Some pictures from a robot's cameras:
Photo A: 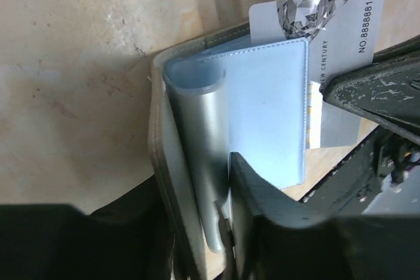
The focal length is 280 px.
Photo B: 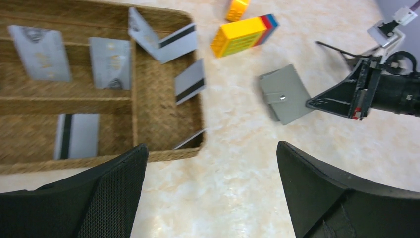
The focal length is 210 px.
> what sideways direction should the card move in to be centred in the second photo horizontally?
right
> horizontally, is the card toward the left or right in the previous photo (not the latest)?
right
